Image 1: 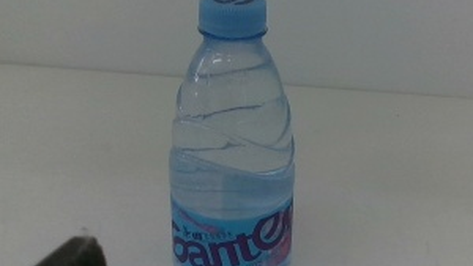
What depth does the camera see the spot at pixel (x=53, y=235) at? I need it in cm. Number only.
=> 44.1
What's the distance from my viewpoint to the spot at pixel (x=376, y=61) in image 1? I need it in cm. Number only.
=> 63.0
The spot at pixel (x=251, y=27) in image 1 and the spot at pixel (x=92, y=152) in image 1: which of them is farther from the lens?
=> spot at pixel (x=92, y=152) in image 1
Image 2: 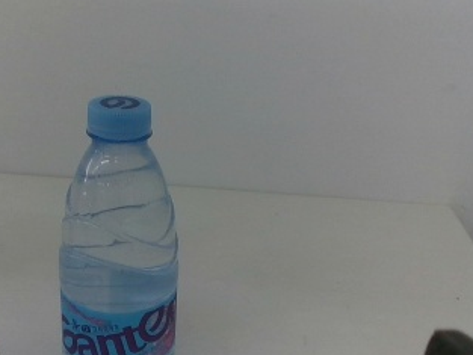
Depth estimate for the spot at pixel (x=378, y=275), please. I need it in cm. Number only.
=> 53.1
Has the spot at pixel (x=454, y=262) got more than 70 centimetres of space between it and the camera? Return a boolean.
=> false
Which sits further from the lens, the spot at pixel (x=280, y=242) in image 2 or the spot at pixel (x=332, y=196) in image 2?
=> spot at pixel (x=332, y=196) in image 2
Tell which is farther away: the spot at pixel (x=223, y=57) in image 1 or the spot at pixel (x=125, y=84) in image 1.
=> spot at pixel (x=125, y=84) in image 1
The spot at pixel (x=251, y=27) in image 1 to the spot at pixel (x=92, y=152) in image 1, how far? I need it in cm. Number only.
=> 25.3
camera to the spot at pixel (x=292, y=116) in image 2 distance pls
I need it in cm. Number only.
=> 62.6
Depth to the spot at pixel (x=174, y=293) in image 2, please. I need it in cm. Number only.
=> 36.9
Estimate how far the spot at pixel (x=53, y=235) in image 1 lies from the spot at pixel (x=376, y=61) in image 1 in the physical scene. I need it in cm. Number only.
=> 32.6
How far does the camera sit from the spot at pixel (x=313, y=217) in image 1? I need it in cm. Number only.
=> 45.9
